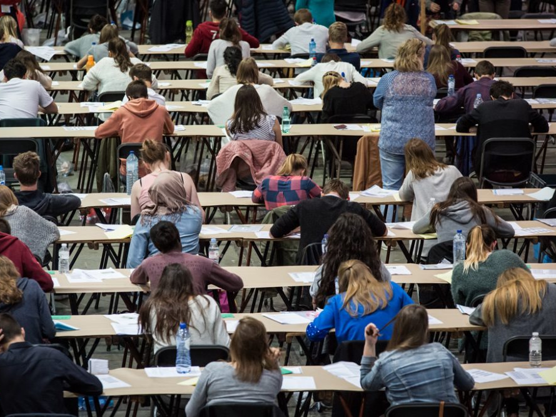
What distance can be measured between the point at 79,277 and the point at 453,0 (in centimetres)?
1743

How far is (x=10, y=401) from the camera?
1010 centimetres

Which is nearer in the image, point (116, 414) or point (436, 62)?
point (116, 414)

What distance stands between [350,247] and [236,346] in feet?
8.38

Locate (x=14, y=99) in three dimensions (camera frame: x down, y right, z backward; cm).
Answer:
(-97, -235, -1955)

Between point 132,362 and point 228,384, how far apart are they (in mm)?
4207

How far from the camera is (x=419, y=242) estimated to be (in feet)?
54.1

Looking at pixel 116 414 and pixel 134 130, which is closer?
pixel 116 414

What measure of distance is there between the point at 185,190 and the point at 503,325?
126 inches

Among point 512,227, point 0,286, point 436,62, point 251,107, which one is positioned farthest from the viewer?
point 436,62

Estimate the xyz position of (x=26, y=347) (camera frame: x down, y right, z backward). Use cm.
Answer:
(64, -116, -1011)

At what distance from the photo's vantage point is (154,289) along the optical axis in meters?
11.7

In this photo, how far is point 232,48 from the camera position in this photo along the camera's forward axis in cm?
2069

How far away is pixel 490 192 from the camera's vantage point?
661 inches

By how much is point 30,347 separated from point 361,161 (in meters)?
9.05

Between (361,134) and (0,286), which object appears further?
(361,134)

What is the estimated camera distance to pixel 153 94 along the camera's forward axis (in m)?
19.6

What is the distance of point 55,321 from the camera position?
39.5 ft

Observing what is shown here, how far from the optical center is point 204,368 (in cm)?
1009

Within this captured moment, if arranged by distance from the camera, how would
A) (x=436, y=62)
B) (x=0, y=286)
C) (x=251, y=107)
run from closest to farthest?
(x=0, y=286) → (x=251, y=107) → (x=436, y=62)

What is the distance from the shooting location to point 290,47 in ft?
81.4

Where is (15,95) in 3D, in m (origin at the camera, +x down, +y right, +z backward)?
(-1.01, -2.34, -19.57)

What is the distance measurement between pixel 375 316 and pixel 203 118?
12093 millimetres
